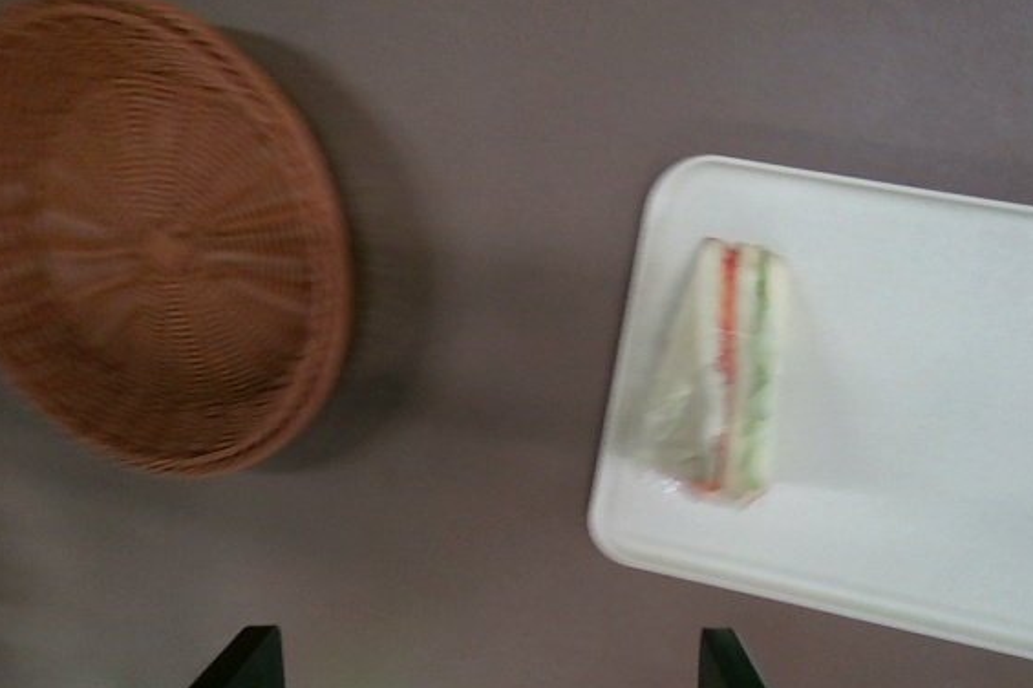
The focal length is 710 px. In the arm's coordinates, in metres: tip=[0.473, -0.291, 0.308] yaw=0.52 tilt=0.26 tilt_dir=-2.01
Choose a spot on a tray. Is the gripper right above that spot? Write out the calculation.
Tray: pixel (944, 500)
Where the gripper would land: (629, 346)
Gap right in the image: about 0.196 m
Gap up in the image: about -0.090 m
Image right, in the arm's axes = (cos(yaw), sin(yaw)) = (cos(0.52), sin(0.52)) = (0.868, 0.497)
Image up, in the arm's axes = (-sin(yaw), cos(yaw)) = (-0.497, 0.868)
Move = gap right * image right + gap up * image up = 0.196 * (0.868, 0.497) + (-0.090) * (-0.497, 0.868) = (0.215, 0.019) m
Goal = tip + move = (0.473, -0.291) + (0.215, 0.019) = (0.688, -0.272) m
Distance to move = sqrt(0.215^2 + 0.019^2) = 0.216 m
Lined up (within 0.02 m)? 0.216 >= 0.02, so no
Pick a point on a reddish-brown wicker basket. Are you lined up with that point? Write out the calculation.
Reddish-brown wicker basket: pixel (156, 251)
Where the gripper would land: (629, 346)
Gap right in the image: about -0.320 m
Gap up in the image: about 0.057 m
Image right, in the arm's axes = (cos(yaw), sin(yaw)) = (cos(0.52), sin(0.52)) = (0.868, 0.497)
Image up, in the arm's axes = (-sin(yaw), cos(yaw)) = (-0.497, 0.868)
Move = gap right * image right + gap up * image up = -0.320 * (0.868, 0.497) + 0.057 * (-0.497, 0.868) = (-0.306, -0.110) m
Goal = tip + move = (0.473, -0.291) + (-0.306, -0.110) = (0.167, -0.401) m
Distance to move = sqrt((-0.306)^2 + (-0.110)^2) = 0.325 m
Lined up (within 0.02 m)? 0.325 >= 0.02, so no
